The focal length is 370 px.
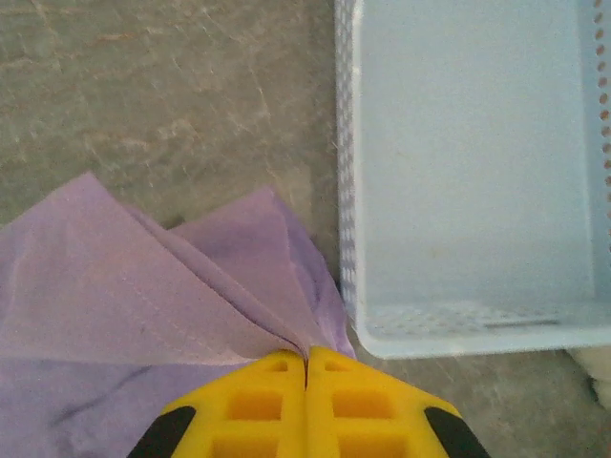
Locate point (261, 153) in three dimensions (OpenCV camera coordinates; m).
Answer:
(-0.039, -0.058, 0.300)

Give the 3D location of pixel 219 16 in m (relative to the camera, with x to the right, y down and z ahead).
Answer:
(-0.074, -0.171, 0.302)

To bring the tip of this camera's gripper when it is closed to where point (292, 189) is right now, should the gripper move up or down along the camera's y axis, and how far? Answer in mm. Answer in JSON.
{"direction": "up", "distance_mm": 65}

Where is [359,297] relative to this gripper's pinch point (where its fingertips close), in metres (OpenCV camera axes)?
(0.030, 0.008, 0.130)

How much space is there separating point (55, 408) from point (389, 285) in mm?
257

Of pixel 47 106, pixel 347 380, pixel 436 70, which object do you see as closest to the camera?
pixel 347 380

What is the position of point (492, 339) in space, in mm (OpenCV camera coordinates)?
(114, 71, 231)

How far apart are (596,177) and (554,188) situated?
0.042 metres

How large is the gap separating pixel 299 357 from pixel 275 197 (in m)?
0.221

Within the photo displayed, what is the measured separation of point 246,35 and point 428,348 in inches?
10.75

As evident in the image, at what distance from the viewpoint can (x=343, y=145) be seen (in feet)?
0.926

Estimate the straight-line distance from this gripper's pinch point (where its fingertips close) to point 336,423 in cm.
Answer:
3.4

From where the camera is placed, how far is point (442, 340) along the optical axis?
0.748 ft

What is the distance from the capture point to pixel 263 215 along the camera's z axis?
292 mm

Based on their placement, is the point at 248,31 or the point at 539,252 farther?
the point at 539,252

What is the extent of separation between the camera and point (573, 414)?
0.327 metres

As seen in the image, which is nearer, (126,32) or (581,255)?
(126,32)

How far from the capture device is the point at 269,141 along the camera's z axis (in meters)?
0.302

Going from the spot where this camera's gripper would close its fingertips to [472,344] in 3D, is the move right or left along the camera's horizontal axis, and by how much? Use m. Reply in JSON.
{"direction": "right", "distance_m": 0.100}

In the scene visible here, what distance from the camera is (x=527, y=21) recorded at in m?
0.344

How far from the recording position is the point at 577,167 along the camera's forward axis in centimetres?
34.3

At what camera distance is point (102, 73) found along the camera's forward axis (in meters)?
0.286

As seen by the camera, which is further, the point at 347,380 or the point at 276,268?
the point at 276,268

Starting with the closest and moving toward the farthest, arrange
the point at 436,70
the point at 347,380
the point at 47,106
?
the point at 347,380 → the point at 47,106 → the point at 436,70

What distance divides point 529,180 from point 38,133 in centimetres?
40.6

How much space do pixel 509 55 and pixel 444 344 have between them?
274mm

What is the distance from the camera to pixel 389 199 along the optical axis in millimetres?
313
